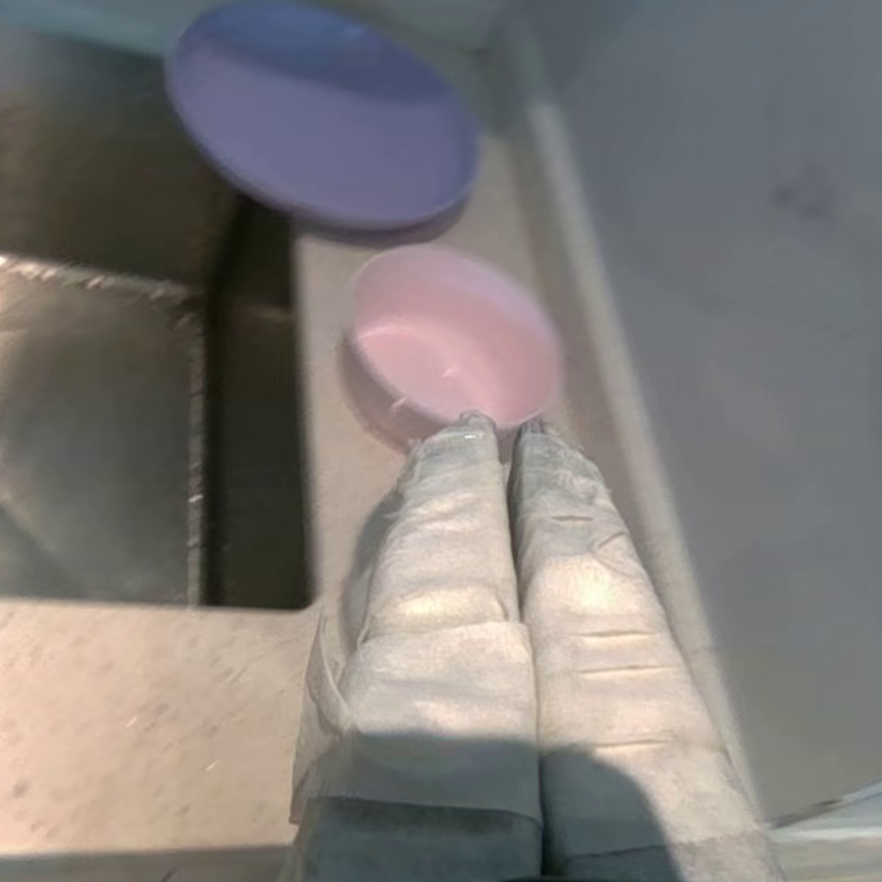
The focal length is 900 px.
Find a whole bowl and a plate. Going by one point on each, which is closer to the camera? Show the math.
Whole bowl: pixel (453, 345), depth ≈ 54.3 cm
Plate: pixel (322, 111), depth ≈ 59.8 cm
Depths: 54.3 < 59.8
Closer: whole bowl
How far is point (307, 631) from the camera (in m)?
0.404
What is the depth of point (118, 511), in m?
0.667
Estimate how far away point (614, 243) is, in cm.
54.4
